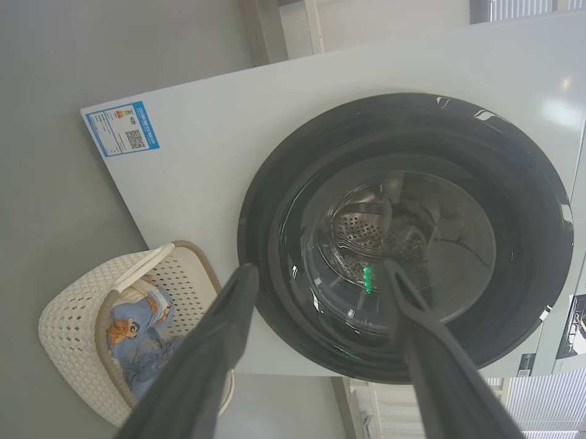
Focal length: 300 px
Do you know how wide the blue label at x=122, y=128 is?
approximately 2.6 inches
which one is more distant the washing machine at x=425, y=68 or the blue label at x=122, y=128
the blue label
